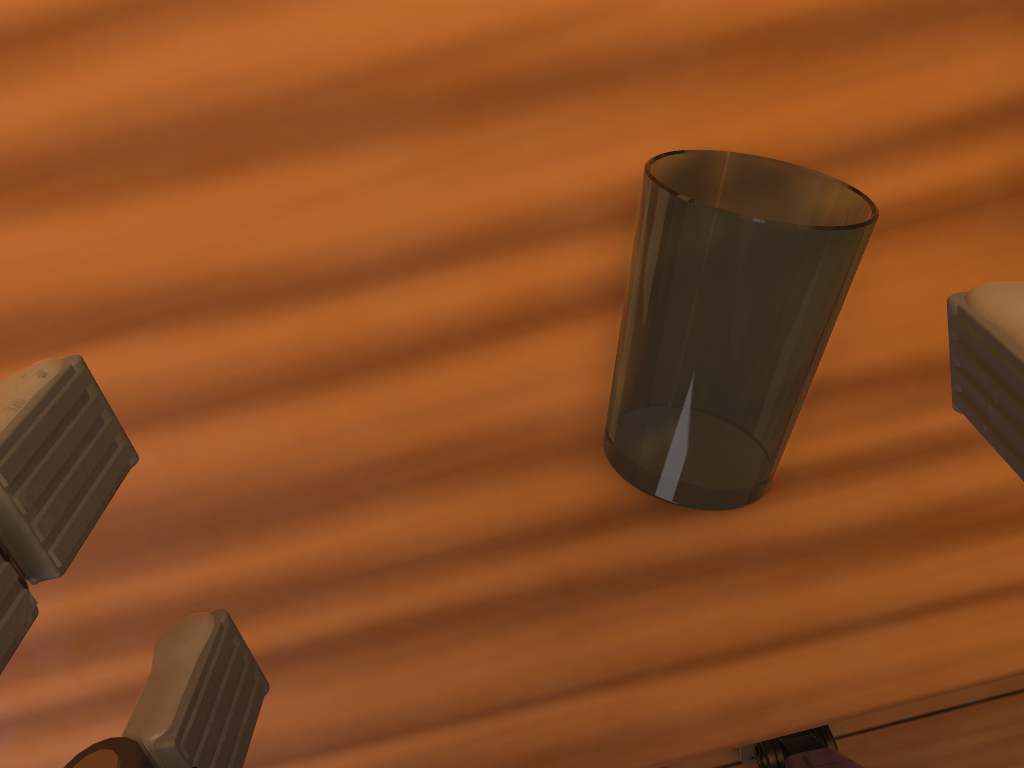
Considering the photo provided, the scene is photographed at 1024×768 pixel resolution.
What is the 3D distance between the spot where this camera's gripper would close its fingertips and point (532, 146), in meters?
0.156

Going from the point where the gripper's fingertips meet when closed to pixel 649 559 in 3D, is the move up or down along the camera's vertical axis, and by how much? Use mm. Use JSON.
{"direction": "down", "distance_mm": 58}

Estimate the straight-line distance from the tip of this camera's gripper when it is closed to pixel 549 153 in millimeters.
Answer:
157

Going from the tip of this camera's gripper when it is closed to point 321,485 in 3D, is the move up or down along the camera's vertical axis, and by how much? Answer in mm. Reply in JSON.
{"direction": "down", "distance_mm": 26}

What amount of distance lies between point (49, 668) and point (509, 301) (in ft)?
0.753

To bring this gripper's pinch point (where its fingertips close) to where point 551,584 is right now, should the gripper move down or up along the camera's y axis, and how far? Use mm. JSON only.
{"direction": "down", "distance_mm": 68}

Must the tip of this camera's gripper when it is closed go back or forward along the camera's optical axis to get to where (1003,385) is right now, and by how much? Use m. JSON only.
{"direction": "back", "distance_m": 0.025}

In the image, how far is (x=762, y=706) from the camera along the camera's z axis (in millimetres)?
409

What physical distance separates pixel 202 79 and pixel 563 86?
10.5 centimetres

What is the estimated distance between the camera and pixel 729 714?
1.341 ft

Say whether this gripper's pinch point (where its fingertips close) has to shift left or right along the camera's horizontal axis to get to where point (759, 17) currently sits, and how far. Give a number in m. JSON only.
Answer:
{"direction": "right", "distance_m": 0.067}

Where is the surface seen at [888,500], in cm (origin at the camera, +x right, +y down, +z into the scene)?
(14.6, 4.5, 36.3)

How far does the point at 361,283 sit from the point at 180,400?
0.244 ft

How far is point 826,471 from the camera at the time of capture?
35.4 centimetres

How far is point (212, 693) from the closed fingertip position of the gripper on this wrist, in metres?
0.070

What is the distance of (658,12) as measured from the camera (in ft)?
0.893

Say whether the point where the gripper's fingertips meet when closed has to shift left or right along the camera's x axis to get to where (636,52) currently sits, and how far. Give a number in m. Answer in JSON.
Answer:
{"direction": "right", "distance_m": 0.031}

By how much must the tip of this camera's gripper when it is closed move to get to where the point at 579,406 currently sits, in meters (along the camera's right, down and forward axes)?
(0.018, -0.002, 0.176)

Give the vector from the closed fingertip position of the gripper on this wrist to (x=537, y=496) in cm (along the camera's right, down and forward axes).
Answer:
(0.3, 3.1, 19.2)

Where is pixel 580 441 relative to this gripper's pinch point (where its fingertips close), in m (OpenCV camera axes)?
(0.019, 0.010, 0.183)
